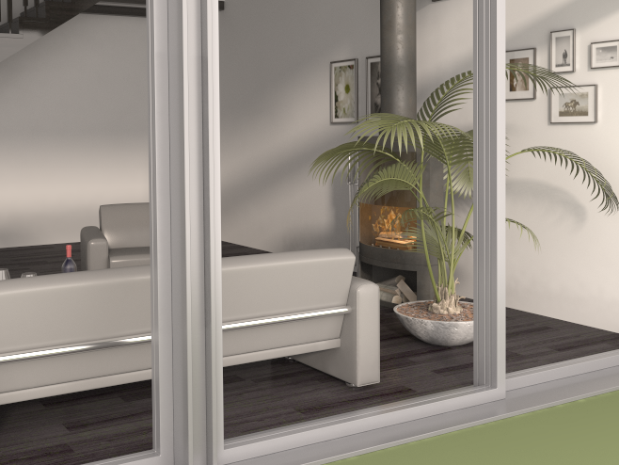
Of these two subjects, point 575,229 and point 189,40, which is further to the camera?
point 575,229

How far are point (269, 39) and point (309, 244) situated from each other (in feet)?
7.22

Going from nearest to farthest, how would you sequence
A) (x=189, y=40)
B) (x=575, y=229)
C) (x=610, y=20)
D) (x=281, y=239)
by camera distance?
(x=189, y=40) < (x=610, y=20) < (x=575, y=229) < (x=281, y=239)

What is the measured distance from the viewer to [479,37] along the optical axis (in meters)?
3.93

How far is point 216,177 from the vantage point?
311 centimetres

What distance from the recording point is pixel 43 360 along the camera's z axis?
339cm

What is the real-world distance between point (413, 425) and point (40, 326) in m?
1.63

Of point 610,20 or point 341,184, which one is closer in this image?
point 610,20

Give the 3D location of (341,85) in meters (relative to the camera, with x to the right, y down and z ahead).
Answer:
(0.30, -1.35, 7.60)

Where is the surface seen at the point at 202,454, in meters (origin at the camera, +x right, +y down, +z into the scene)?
(-0.40, 0.83, 3.19)

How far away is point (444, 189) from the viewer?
21.7 ft

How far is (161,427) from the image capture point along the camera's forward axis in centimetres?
317

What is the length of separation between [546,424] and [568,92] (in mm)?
2577

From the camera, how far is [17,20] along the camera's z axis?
320 inches

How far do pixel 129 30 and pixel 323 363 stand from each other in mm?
6586

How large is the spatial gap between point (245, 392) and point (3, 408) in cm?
115

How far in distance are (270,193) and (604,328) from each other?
4124mm

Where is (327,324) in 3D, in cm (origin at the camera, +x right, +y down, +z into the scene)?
(9, 45, 419)

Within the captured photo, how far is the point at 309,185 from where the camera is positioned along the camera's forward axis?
8.19 metres

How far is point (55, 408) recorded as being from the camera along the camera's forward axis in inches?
154

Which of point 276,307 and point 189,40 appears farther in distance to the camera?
point 276,307

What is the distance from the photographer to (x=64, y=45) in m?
9.37

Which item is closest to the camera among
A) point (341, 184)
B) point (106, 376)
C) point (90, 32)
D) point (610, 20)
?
point (106, 376)
